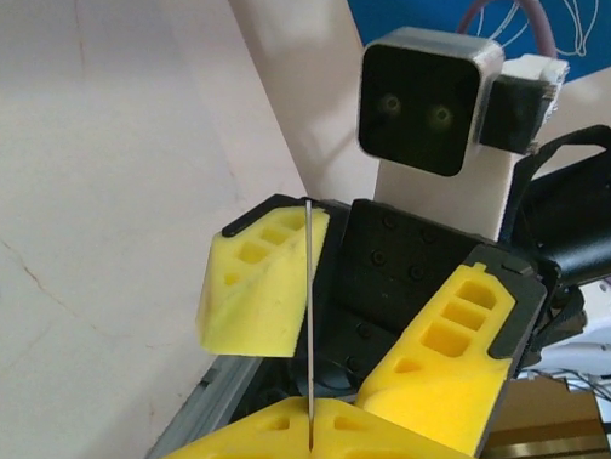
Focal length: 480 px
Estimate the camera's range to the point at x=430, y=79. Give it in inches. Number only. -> 6.1
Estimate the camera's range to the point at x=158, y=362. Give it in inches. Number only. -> 11.6
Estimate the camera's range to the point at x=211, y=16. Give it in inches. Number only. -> 20.5
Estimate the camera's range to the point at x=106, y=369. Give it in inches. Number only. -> 10.1
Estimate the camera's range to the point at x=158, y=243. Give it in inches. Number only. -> 13.0
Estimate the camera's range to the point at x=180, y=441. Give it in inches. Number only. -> 11.5
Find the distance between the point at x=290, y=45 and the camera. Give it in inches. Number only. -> 25.7
